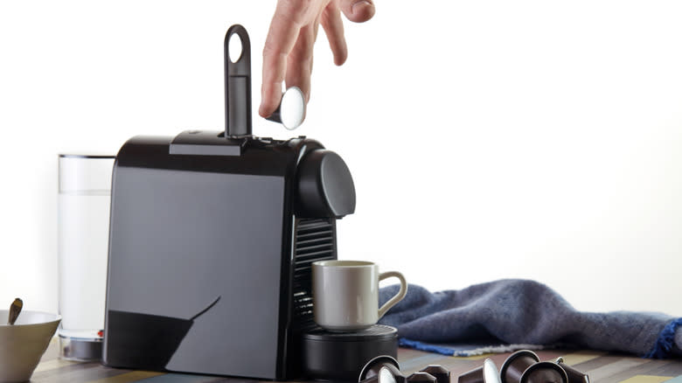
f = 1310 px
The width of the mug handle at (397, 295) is three centimetres.
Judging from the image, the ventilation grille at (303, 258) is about nine centimetres long.
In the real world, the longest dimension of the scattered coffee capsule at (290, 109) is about four centimetres.
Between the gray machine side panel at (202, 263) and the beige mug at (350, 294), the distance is thirteen centimetres.
